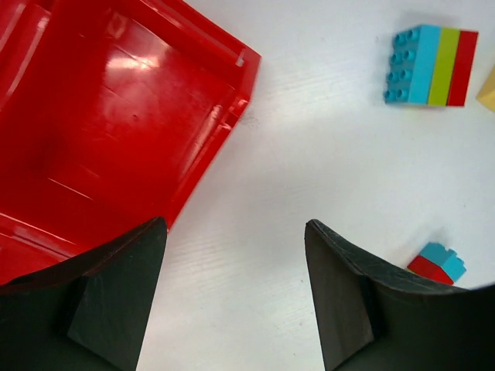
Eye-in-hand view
To extend this photo's scene beyond the red lego brick at pixel (468, 39), continuing away from the gripper, should I add canvas on the left or right edge?
right
If x were measured rightward from the left edge, which of the red lego brick at pixel (468, 39) and the image centre would have the higher x, the object or the centre?
the object
